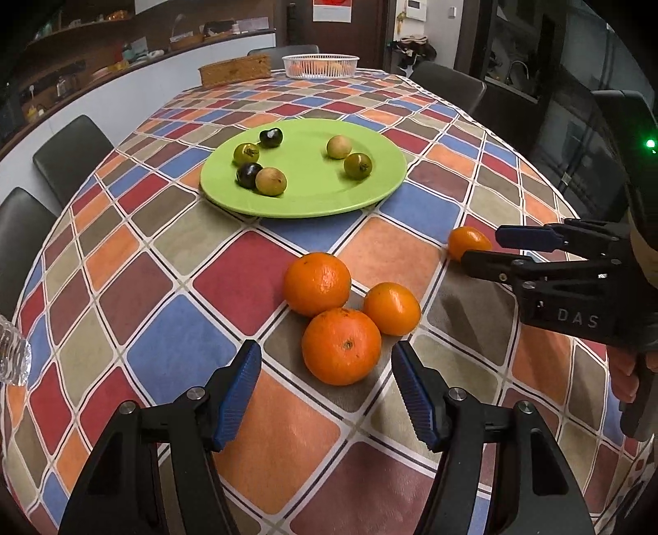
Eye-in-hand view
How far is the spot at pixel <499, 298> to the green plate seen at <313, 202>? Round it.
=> 17 cm
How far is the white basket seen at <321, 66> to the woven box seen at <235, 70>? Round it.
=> 30 cm
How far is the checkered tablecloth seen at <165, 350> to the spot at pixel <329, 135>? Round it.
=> 30 cm
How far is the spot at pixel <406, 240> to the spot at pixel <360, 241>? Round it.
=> 4 cm
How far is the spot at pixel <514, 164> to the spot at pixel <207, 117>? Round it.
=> 60 cm
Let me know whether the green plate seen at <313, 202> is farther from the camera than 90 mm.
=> yes
